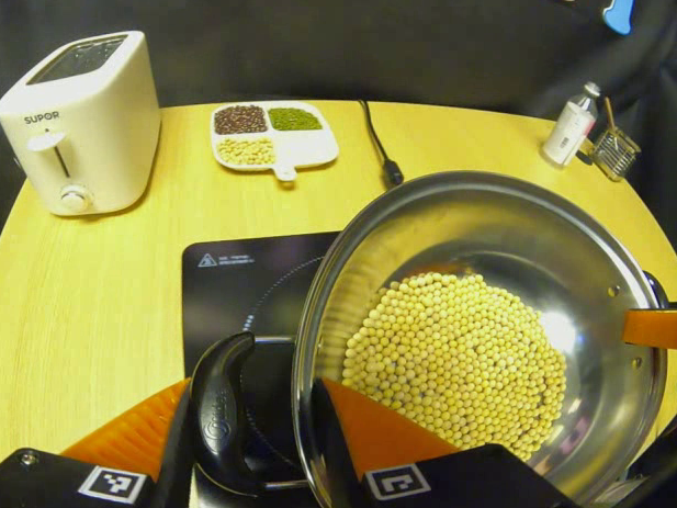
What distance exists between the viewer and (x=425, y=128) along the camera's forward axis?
1.681 feet

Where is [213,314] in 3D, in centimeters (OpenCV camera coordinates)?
(-8.3, 4.8, 22.4)

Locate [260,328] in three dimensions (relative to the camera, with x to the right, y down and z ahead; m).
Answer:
(-0.050, 0.057, 0.226)

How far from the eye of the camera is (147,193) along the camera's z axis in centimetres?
33.0

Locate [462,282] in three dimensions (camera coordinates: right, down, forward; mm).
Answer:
(90, 24, 240)

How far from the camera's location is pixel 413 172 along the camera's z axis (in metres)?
0.43

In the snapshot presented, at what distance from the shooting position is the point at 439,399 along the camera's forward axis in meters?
0.19

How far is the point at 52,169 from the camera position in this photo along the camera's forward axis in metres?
0.22

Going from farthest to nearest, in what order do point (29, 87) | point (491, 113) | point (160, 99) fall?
1. point (491, 113)
2. point (160, 99)
3. point (29, 87)

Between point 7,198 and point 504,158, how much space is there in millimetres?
834

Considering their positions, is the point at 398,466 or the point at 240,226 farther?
the point at 240,226

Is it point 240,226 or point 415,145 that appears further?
point 415,145

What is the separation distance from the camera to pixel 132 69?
245 millimetres

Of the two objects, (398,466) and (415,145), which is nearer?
(398,466)

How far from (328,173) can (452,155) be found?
206mm

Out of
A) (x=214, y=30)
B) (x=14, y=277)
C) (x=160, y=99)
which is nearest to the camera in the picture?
(x=14, y=277)

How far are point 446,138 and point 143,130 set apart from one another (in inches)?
16.93

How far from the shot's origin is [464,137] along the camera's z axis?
1.713 feet

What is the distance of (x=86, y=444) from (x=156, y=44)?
1.682ft

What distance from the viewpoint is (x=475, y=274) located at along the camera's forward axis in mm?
247

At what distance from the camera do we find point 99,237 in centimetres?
27.9

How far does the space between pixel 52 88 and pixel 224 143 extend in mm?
225

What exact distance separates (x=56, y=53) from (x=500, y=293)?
511 mm
